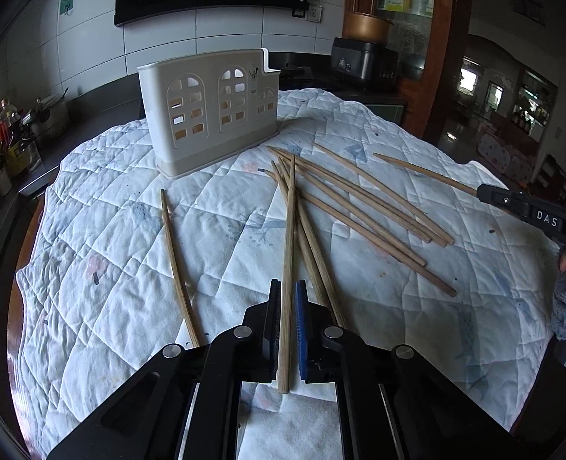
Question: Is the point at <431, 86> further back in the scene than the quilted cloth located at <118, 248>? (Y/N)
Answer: Y

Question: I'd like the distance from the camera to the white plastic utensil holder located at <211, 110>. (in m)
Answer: 0.239m.

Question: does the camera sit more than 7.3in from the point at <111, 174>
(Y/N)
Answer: Y

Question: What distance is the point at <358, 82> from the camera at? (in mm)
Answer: It's roughly 836mm from the lens.

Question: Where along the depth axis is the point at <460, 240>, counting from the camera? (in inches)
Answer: 8.2in, roughly.

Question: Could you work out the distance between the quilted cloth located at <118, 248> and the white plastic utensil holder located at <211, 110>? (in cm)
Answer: It comes to 18.5cm.

